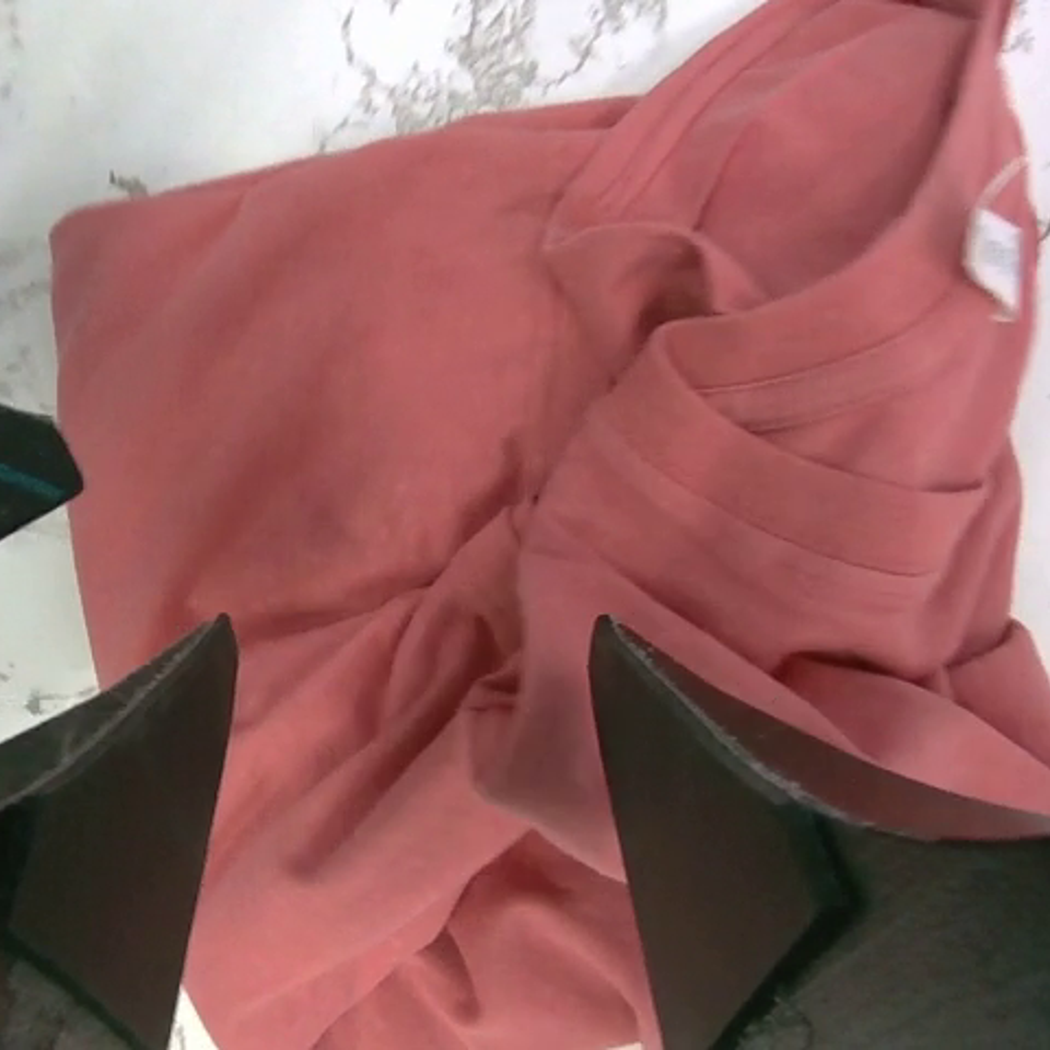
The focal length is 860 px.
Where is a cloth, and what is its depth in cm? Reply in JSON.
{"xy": [421, 403], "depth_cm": 22.2}
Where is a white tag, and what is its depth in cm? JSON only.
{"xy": [996, 241], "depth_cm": 17.6}
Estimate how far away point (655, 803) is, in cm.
11.1
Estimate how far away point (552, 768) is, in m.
0.174
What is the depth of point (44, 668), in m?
0.251
